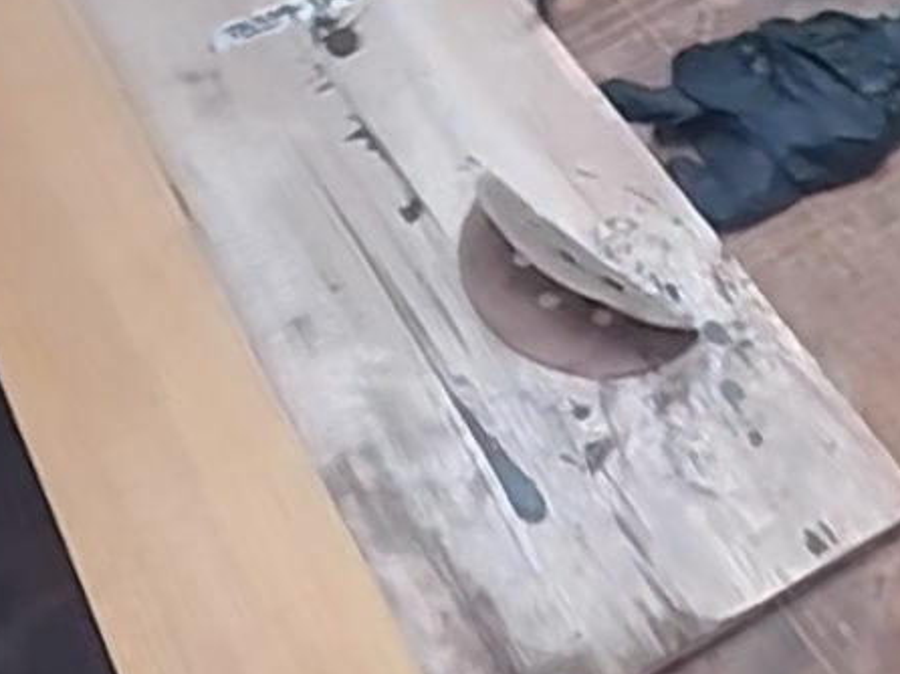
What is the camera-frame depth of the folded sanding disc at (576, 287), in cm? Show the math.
Edge pixels: (476, 182), (696, 340)
Real size across the view: about 12.2 cm
Size in the image = sqrt((696 - 476)^2 + (340 - 182)^2) = 271 px
Focal length: about 1310 px
Distance = focal length * real size / size in the image = 1310 * 12.2 / 271 = 59.0 cm
